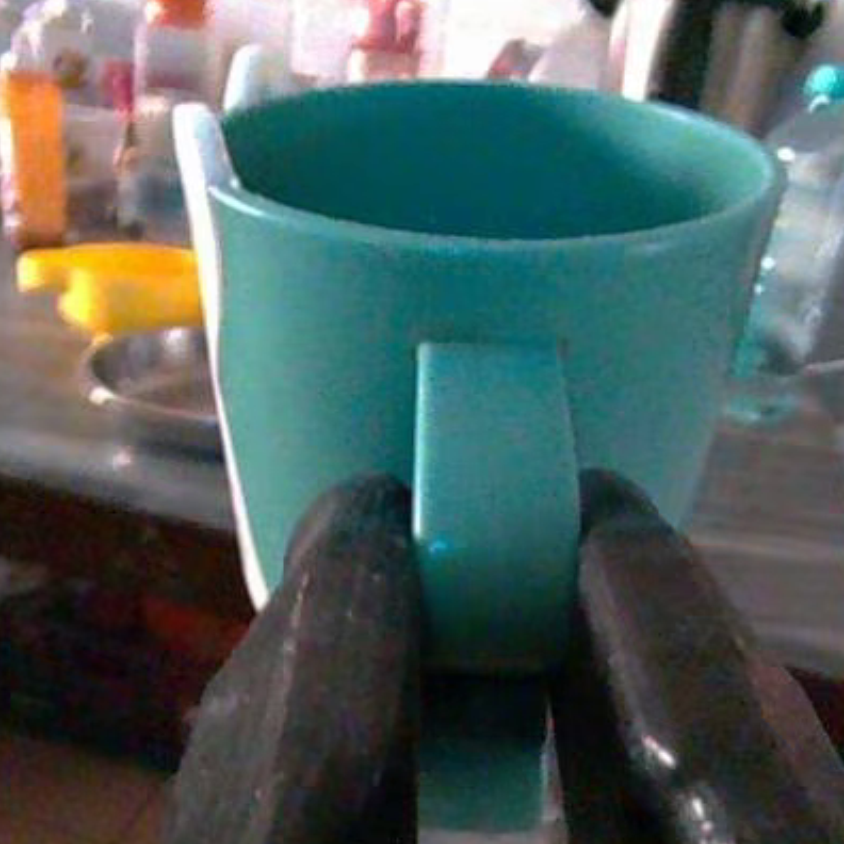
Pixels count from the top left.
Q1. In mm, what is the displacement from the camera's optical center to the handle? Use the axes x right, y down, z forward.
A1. [7, 4, 75]

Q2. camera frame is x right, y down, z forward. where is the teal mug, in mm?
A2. [6, -18, 87]

